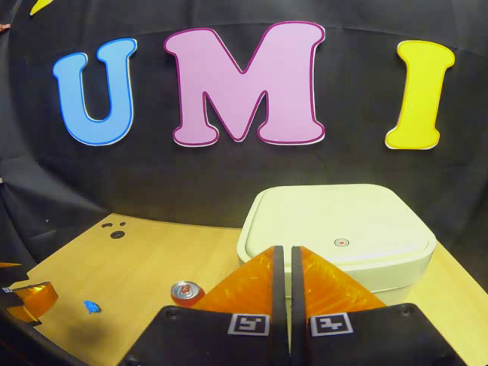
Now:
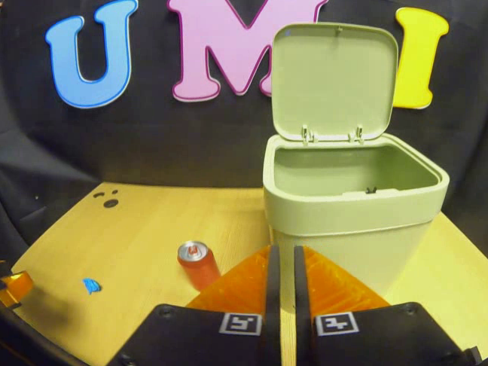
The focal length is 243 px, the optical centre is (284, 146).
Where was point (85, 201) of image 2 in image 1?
[93, 230]
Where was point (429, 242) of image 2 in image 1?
[429, 281]
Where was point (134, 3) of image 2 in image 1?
[133, 43]
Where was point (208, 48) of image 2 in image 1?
[205, 94]
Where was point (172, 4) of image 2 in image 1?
[168, 47]
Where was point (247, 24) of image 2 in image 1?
[242, 68]
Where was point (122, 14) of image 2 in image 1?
[122, 55]
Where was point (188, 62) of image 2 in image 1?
[187, 107]
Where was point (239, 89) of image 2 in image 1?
[237, 136]
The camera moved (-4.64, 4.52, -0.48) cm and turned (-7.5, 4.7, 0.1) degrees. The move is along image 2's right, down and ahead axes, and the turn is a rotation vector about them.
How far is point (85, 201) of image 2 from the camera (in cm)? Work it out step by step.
Same point in image 1: (93, 230)
Lens distortion: too large to triangulate
Depth ≈ 57.7 cm
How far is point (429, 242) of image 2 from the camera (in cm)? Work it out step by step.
Same point in image 1: (429, 281)
Lens distortion: too large to triangulate
Depth ≈ 44.0 cm
